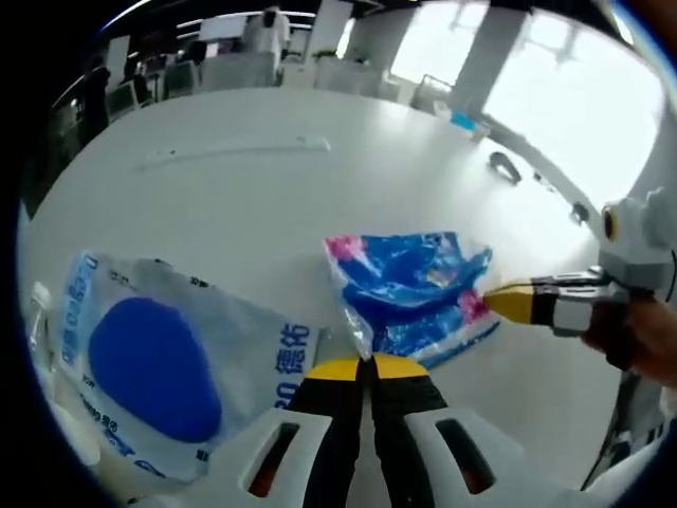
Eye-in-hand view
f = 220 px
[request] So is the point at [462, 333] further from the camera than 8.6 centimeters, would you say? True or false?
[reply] True.
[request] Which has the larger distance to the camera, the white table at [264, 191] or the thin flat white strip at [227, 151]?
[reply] The thin flat white strip.
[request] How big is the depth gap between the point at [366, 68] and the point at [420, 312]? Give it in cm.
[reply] 87.1 centimeters.
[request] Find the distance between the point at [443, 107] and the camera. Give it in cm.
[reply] 117.6 centimeters.
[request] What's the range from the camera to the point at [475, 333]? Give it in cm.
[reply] 15.2 centimeters.
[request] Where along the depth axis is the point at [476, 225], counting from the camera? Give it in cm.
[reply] 26.4 centimeters.
